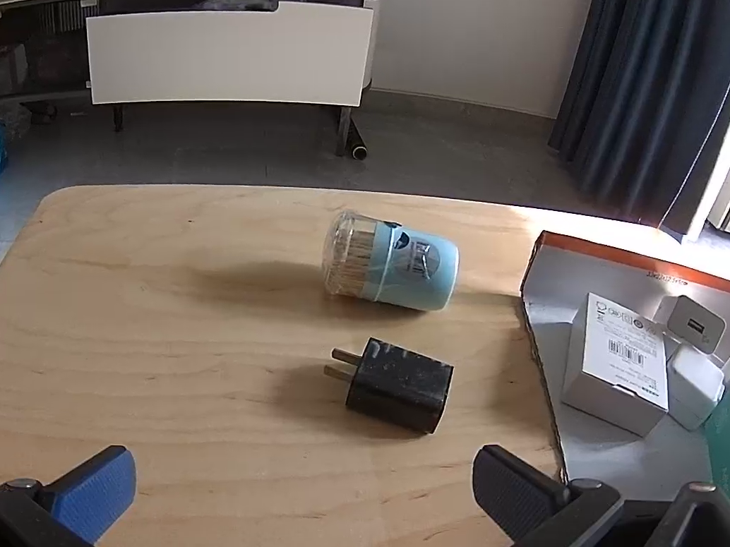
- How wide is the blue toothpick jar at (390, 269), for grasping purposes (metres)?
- Approximately 0.045 metres
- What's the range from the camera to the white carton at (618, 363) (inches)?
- Approximately 9.9 inches
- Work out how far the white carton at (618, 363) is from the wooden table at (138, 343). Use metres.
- Approximately 0.258 metres
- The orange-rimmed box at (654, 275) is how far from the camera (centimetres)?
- Approximately 30.6 centimetres
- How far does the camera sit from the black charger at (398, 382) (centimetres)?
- Approximately 24.0 centimetres
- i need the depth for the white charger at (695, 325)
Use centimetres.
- Approximately 26.6 centimetres
